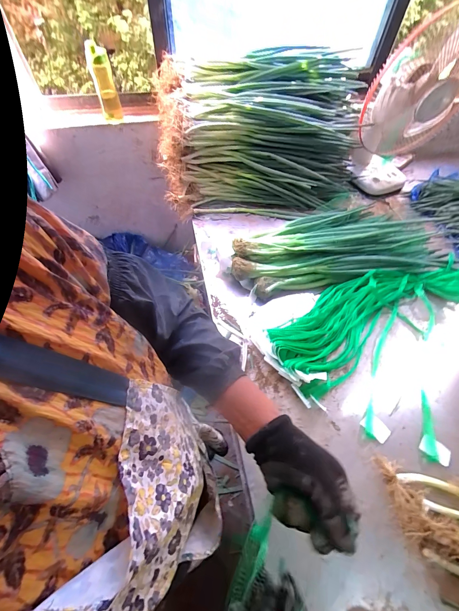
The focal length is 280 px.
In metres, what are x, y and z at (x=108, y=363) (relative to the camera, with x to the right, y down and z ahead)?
(-0.109, 0.052, 0.246)

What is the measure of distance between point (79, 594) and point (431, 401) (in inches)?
30.69

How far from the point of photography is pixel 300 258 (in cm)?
85.0

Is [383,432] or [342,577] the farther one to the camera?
[383,432]

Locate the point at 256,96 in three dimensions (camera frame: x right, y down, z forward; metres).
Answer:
(0.088, -0.676, 0.891)

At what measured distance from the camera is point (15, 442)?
0.587 ft

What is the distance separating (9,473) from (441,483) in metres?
0.751

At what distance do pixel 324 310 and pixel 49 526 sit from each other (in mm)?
720

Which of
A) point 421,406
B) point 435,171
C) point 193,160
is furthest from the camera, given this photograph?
point 435,171

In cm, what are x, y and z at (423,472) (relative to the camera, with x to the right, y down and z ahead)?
(41.4, 35.6, 58.8)

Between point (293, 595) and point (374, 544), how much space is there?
1.078ft

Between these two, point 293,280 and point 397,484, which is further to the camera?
point 293,280

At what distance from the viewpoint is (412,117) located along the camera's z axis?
91.2cm

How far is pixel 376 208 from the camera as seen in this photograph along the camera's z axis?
1035 millimetres

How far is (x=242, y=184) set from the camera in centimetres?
102.9

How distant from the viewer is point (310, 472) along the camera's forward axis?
11.11 inches

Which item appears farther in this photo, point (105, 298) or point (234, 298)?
point (234, 298)

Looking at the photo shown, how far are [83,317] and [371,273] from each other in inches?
32.02

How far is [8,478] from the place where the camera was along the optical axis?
0.167 metres

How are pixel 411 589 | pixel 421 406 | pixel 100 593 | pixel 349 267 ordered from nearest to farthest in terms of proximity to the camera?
pixel 100 593, pixel 411 589, pixel 421 406, pixel 349 267

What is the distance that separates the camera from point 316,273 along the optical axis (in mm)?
842

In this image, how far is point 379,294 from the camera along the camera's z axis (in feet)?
2.649

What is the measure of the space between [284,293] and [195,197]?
0.507 m
